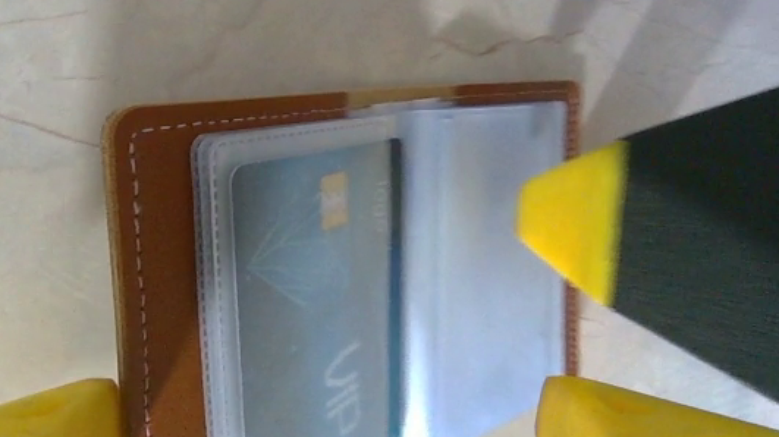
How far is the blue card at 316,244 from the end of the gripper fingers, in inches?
The distance from the fingertips to the blue card at 316,244 is 1.5 in.
